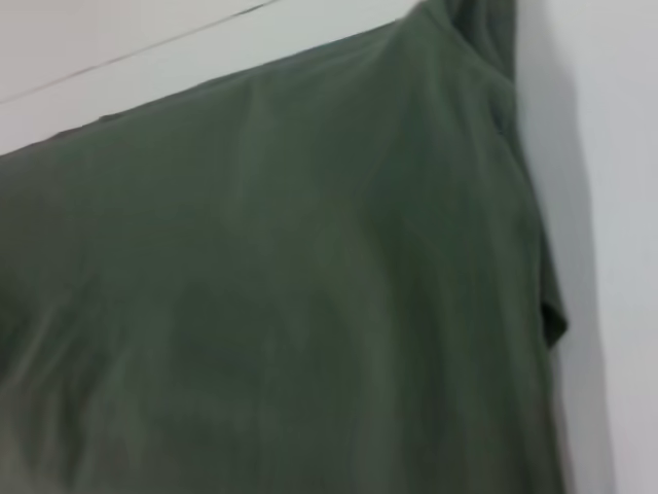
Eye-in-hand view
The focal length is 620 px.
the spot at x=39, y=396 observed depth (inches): 14
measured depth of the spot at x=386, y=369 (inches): 10
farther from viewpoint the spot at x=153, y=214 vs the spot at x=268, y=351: spot at x=153, y=214
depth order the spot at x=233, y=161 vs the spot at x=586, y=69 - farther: spot at x=233, y=161
